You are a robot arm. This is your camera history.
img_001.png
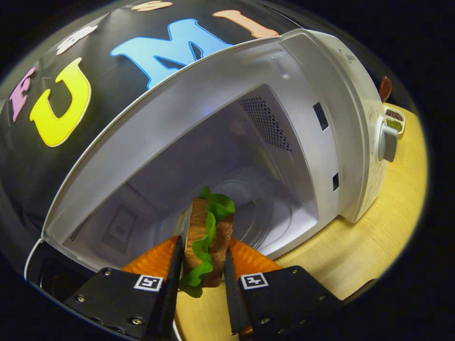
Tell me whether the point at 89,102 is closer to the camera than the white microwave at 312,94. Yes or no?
No
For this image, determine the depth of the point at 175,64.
0.306m
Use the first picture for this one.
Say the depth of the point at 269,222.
0.188m
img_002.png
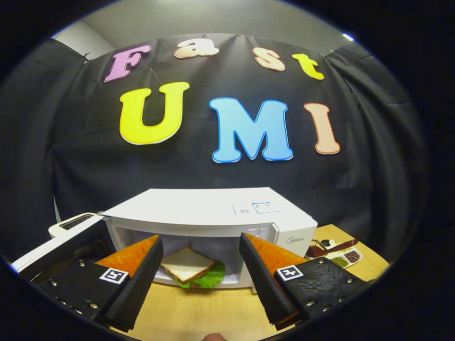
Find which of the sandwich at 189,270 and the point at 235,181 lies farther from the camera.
The point at 235,181
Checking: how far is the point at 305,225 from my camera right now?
0.216m
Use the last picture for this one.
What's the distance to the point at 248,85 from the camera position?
0.578m
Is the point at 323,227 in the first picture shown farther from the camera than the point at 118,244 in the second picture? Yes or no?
No
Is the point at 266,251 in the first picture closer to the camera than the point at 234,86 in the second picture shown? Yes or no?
Yes
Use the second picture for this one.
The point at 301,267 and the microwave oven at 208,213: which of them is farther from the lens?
The microwave oven at 208,213
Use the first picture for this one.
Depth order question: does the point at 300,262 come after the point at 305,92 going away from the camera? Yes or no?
Yes
